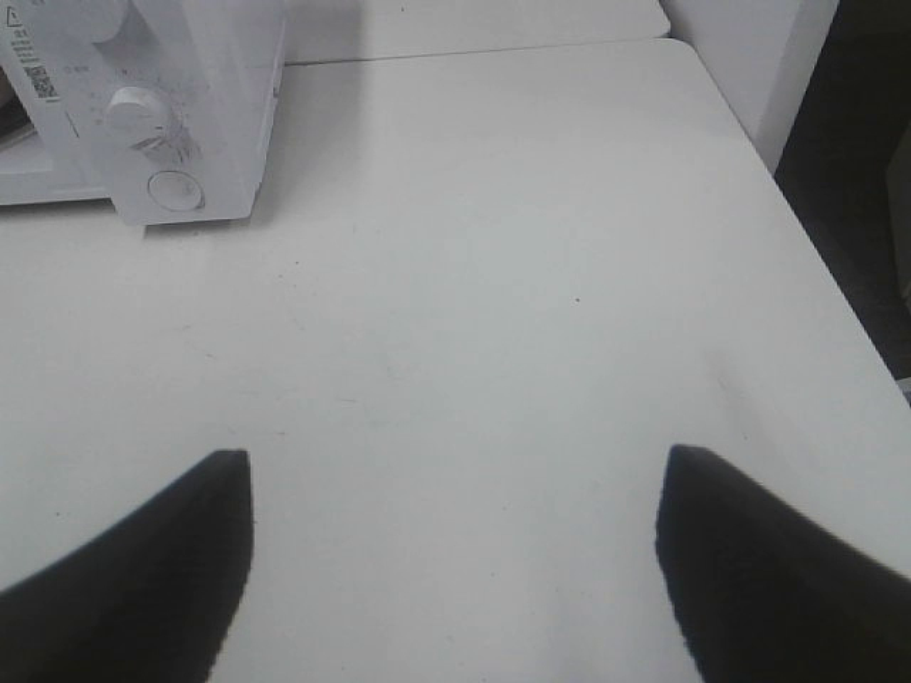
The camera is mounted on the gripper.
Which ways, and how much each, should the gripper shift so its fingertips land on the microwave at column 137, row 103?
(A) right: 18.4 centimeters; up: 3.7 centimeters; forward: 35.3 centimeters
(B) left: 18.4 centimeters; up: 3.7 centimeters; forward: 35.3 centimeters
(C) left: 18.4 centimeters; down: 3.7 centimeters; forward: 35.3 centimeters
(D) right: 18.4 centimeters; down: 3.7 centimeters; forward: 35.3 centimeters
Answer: (B) left: 18.4 centimeters; up: 3.7 centimeters; forward: 35.3 centimeters
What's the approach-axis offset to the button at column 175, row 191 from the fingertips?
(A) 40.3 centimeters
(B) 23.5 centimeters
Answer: (A) 40.3 centimeters
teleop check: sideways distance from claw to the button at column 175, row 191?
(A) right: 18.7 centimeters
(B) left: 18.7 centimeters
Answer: (B) left: 18.7 centimeters
